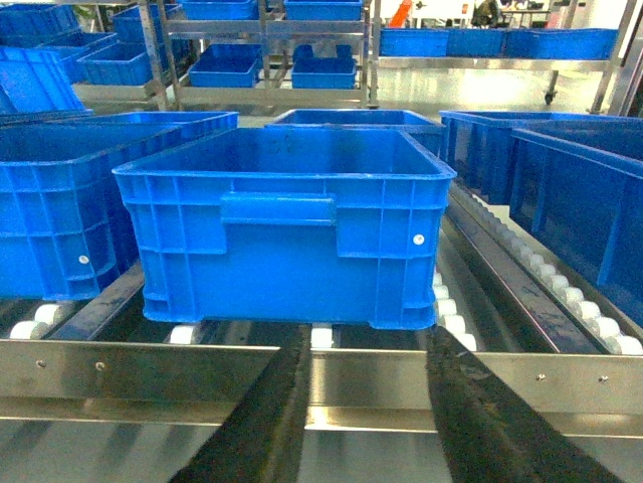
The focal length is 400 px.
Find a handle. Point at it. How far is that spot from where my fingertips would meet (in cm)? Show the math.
Where the fingertips would meet: at (364, 341), depth ~ 10.1 cm
Handle: at (242, 208), depth ~ 35.8 cm
Forward = object depth - fingertip depth = 35.8 - 10.1 = 25.7 cm
Right of the fingertips ~ -8.5 cm
Down from the fingertips ~ -6.0 cm
Straight-line distance = sqrt(forward**2 + right**2 + down**2) = sqrt(25.7**2 + (-8.5)**2 + (-6.0)**2) = 27.7 cm
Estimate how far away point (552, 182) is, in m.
0.649
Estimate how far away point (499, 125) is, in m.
0.821
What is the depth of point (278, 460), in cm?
7.0
